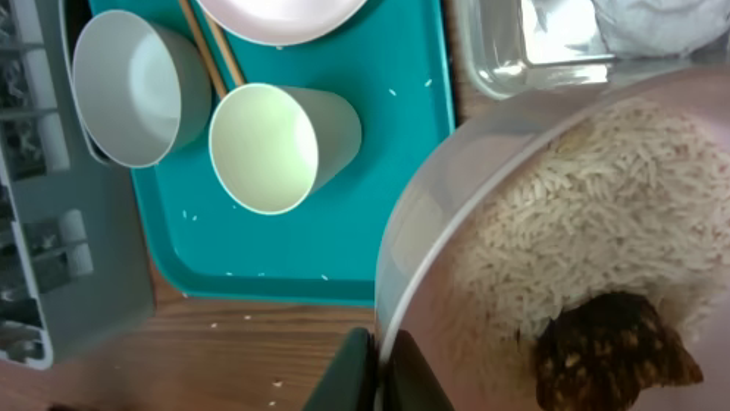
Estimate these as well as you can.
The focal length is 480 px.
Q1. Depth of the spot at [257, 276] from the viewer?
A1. 424 millimeters

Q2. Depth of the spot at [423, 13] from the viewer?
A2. 301 millimeters

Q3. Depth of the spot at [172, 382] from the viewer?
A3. 522 millimeters

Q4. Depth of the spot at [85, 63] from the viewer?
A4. 386 millimeters

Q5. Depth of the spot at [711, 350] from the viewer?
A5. 130 millimeters

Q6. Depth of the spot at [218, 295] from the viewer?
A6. 434 millimeters

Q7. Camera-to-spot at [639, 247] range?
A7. 127 millimeters

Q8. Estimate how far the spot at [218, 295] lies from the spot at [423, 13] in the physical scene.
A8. 296 millimeters

